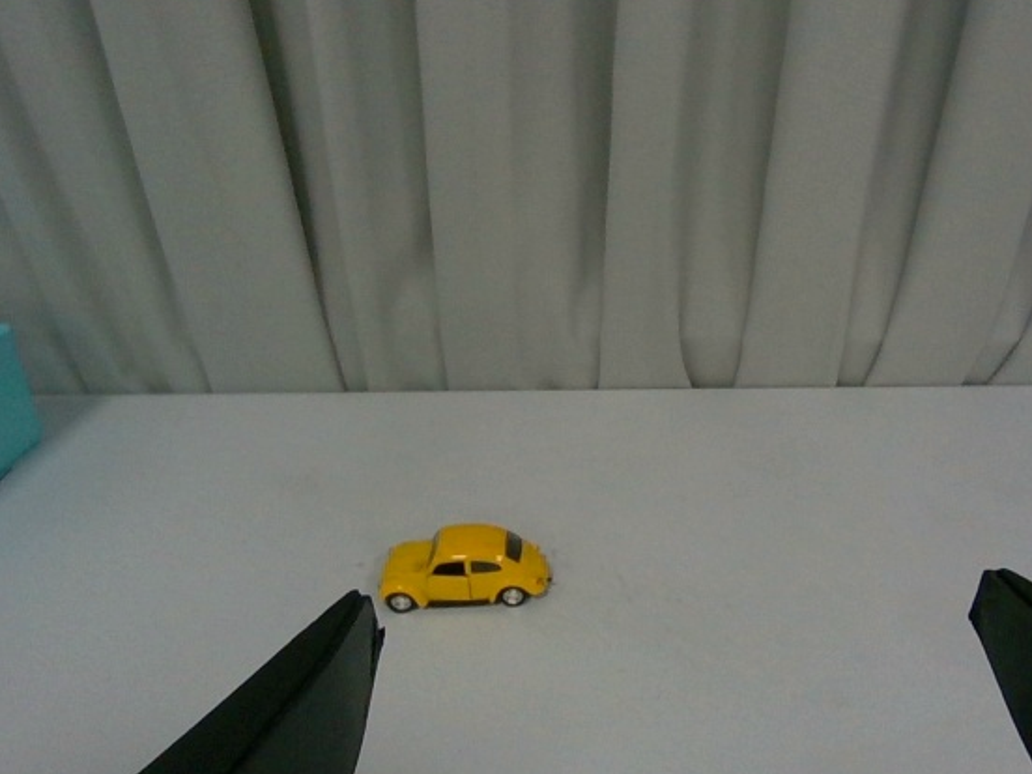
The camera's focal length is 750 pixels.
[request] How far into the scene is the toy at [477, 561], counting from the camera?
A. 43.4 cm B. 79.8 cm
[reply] A
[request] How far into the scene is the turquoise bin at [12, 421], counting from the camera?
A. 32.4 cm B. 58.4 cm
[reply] B
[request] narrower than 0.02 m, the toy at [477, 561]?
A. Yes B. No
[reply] B
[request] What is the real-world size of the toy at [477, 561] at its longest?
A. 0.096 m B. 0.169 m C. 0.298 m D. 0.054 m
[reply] A
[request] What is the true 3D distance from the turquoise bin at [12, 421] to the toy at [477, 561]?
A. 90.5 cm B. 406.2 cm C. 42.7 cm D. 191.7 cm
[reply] C
